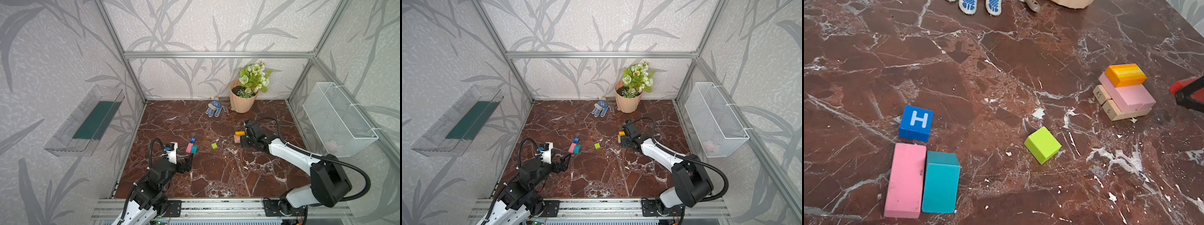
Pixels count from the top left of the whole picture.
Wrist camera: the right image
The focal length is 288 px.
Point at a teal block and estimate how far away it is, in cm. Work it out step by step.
Position in the image: (941, 183)
Edges: (924, 181), (958, 185)
Size in the image = √((958 - 924)² + (185 - 181)²) = 34 px
Actual size ≈ 3.0 cm
Distance = focal length × actual size / size in the image = 288 × 3.0 / 34 = 25.4 cm
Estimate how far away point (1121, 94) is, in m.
0.405
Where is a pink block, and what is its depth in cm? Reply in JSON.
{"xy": [905, 181], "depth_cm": 25.4}
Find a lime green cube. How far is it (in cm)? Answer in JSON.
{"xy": [1042, 145], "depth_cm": 32.3}
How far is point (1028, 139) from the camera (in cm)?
32.7
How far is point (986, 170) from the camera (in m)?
0.300
